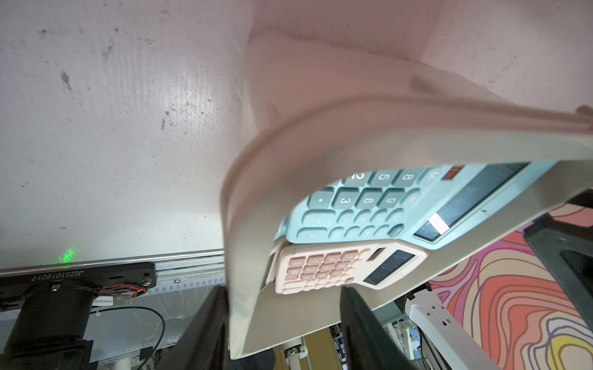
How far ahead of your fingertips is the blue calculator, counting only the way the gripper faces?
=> 71 mm
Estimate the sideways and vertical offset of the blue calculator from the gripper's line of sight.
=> right by 94 mm, then up by 1 mm
